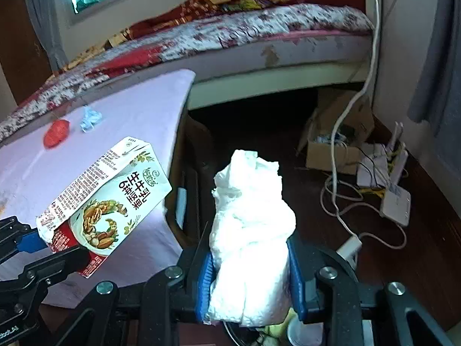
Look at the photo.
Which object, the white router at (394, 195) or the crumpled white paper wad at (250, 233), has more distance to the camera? white router
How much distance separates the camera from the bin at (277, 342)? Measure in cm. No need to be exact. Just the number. 41
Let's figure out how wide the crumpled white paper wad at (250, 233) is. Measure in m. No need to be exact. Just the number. 0.03
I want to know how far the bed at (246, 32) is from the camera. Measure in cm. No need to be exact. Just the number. 68
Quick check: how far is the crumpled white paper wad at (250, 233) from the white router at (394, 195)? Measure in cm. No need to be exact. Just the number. 76
